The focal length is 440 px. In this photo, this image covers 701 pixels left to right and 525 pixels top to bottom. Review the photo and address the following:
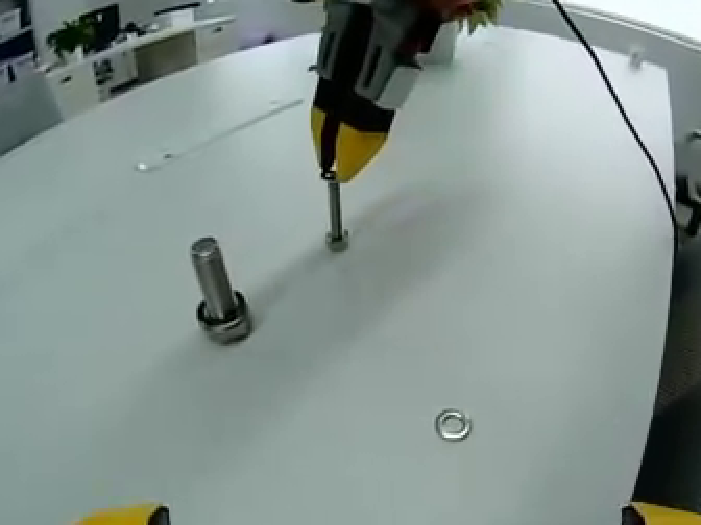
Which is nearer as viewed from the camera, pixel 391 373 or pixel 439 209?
pixel 391 373

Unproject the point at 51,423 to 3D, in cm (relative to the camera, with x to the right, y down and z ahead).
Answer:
(-19.8, 9.6, 22.5)

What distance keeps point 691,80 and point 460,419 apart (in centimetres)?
281.9

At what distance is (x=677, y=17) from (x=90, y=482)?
306.2cm

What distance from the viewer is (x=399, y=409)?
23.3 centimetres

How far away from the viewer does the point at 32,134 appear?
83.7 cm

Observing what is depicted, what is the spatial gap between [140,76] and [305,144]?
9.035 feet

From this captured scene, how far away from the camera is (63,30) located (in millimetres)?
2135

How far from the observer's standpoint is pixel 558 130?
61.8cm

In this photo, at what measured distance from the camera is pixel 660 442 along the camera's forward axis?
0.215m

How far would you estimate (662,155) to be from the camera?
1.880ft

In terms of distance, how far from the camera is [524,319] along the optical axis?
11.25 inches

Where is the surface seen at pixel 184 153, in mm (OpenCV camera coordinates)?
(-228, -155, 568)

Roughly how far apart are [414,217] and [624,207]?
0.250 metres

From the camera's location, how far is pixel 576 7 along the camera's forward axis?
2129 mm

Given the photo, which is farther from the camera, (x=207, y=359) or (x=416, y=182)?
(x=416, y=182)

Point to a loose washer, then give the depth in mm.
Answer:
(453, 421), 225 mm

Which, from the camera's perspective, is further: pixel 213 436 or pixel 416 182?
pixel 416 182
